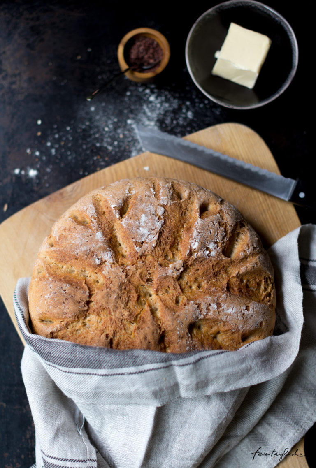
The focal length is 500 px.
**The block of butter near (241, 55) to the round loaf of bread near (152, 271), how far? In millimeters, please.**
276 millimetres

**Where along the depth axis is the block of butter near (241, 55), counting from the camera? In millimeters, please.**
562 millimetres

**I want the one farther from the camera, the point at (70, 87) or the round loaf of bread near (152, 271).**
the point at (70, 87)

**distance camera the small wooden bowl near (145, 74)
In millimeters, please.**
594 millimetres

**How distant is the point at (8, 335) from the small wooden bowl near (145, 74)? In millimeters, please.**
361 millimetres

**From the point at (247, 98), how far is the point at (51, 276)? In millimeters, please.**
318 millimetres

